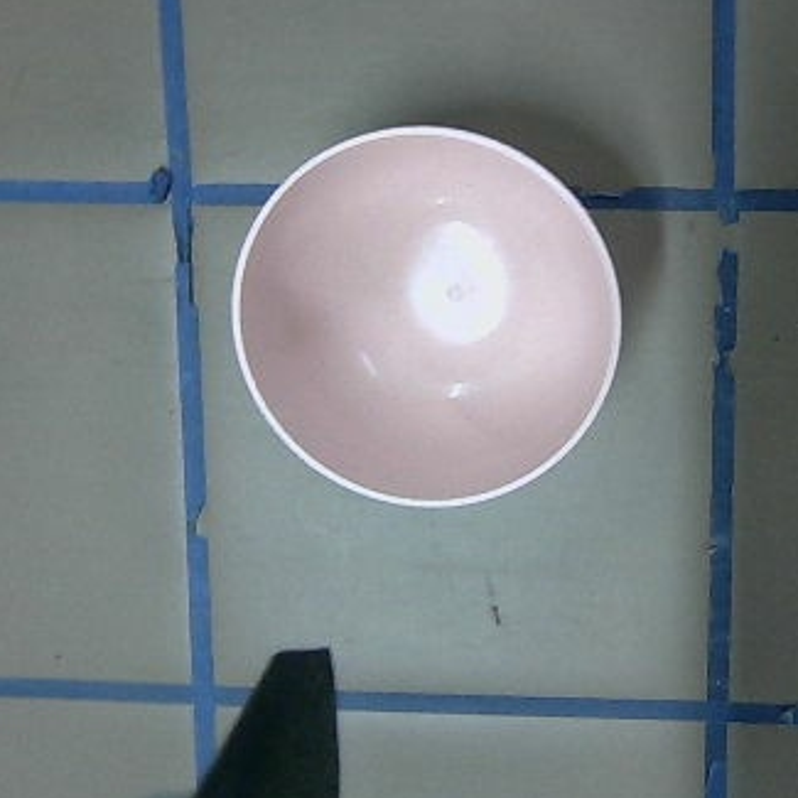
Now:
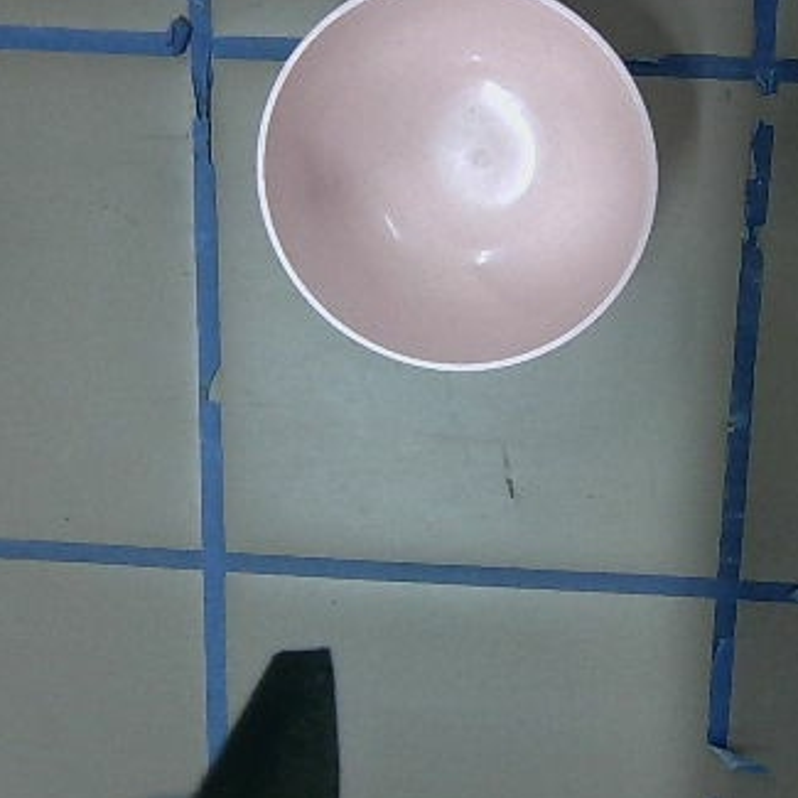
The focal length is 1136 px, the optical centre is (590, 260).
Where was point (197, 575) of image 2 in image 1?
[187, 710]
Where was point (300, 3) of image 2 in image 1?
[276, 151]
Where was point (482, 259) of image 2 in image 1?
[456, 392]
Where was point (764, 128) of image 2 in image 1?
[729, 256]
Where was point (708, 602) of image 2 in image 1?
[698, 725]
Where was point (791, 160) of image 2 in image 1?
[758, 286]
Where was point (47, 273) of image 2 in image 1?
[37, 416]
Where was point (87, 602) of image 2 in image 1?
[79, 740]
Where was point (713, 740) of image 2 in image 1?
out of view
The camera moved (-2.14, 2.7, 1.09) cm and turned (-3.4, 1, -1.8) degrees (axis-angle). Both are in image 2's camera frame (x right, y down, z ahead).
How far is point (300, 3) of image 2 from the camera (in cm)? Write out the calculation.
Same point in image 1: (276, 151)
Lens distortion: small
Corrected for the turn = (276, 151) rotated by (3.4, -1, 1.8) degrees = (257, 71)
Shift in y = 71 - 3 = 68 px
Pixels from centre = 71 - 260 = -189 px
Depth = (focal length * move down - pixels from centre * move ahead) / shift = (1136 * 2.7 - (-189) * 1.09) / 68 = (3067.2 - (-206.01)) / 68 = 3273.21 / 68 = 48.1 cm
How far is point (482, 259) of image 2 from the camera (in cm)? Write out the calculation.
Same point in image 1: (456, 392)
Lens distortion: small
Corrected for the turn = (456, 392) rotated by (3.4, -1, 1.8) degrees = (434, 320)
Shift in y = 320 - 259 = 61 px
Pixels from centre = 320 - 260 = 60 px
Depth = (focal length * move down - pixels from centre * move ahead) / shift = (1136 * 2.7 - 60 * 1.09) / 61 = (3067.2 - 65.4) / 61 = 3001.8 / 61 = 49.2 cm
